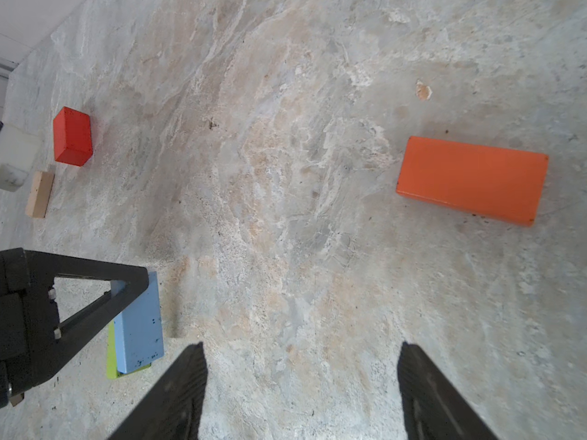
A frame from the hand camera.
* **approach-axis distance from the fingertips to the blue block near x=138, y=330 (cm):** 9.8
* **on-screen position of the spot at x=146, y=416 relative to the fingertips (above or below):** below
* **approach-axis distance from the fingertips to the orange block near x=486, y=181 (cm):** 6.5
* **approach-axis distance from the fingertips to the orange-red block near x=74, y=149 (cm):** 28.7
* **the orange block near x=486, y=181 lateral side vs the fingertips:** right
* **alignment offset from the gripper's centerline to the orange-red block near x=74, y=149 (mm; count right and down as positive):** -264, 39
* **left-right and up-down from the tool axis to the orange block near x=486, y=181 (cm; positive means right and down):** 8.7, -2.6
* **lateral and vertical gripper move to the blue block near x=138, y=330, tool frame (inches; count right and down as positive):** -4.6, 4.0
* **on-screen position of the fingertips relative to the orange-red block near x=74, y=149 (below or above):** below
